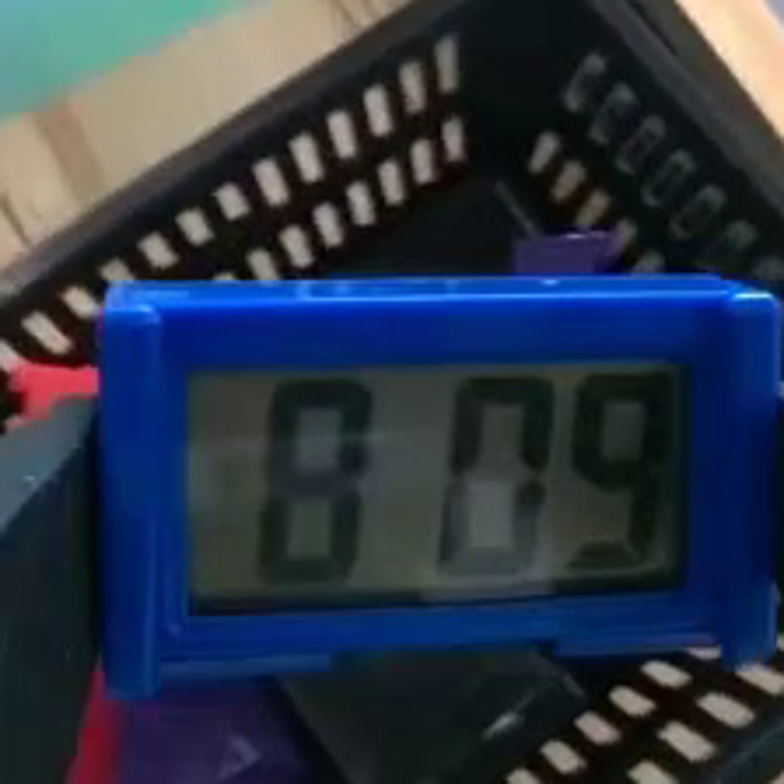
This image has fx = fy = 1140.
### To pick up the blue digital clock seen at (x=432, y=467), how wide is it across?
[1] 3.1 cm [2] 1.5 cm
[1]

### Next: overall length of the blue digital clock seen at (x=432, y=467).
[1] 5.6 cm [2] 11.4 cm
[1]

